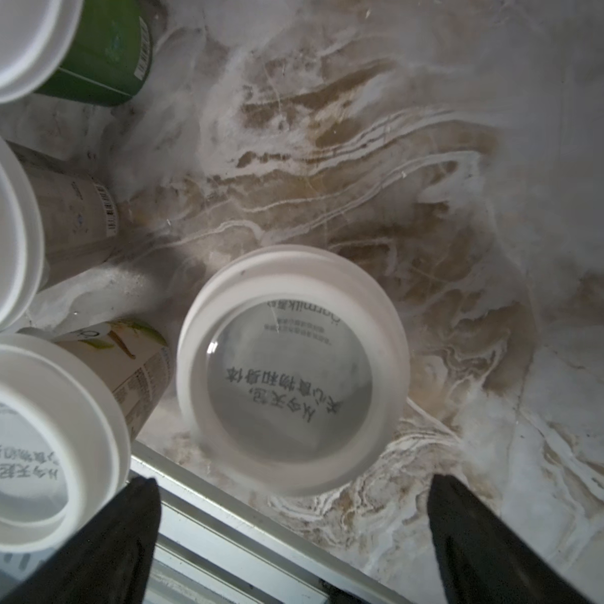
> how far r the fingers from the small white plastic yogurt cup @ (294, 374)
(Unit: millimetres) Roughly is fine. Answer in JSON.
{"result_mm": 31}
